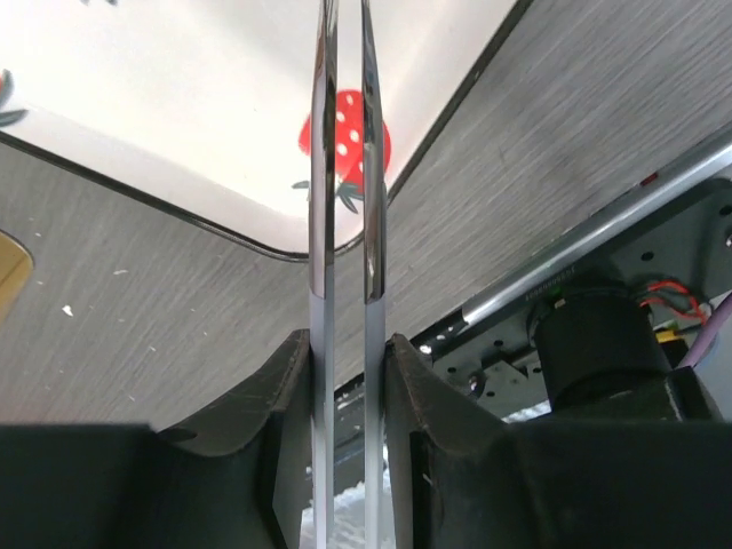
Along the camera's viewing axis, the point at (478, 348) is 32.8 centimeters out.
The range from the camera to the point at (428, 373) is 10.6 centimeters.
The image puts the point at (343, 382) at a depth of 37.7 centimeters.
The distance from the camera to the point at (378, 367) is 12.8 centimeters.
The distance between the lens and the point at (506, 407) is 36.9 centimeters.
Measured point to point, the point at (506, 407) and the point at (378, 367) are 27.2 centimeters apart.
